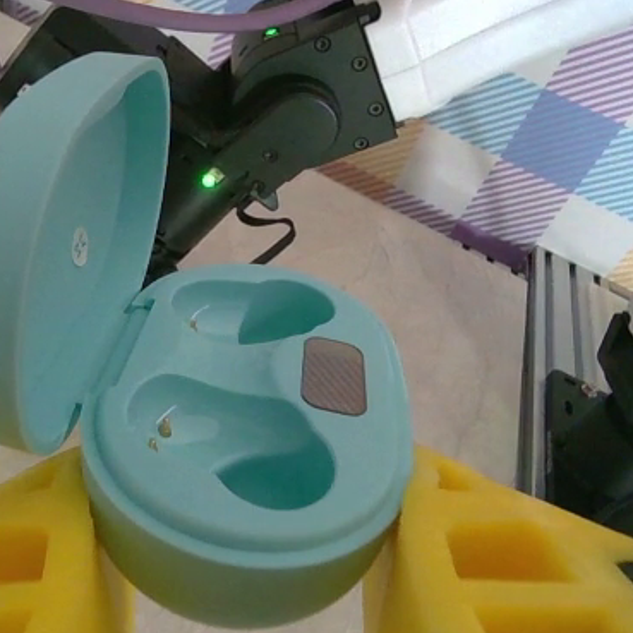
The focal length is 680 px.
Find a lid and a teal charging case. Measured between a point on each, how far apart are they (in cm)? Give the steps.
Lid: at (55, 313), depth ≈ 8.8 cm
Teal charging case: at (235, 391), depth ≈ 8.4 cm
Gap in the image plane ≈ 2.5 cm
Depth gap = 8.8 - 8.4 = 0.4 cm
Straight-line distance = sqrt(gap in the image plane^2 + depth gap^2) = sqrt(2.5^2 + 0.4^2) = 2.5 cm
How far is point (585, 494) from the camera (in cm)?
48.0
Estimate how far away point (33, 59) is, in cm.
28.2
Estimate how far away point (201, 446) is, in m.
0.081
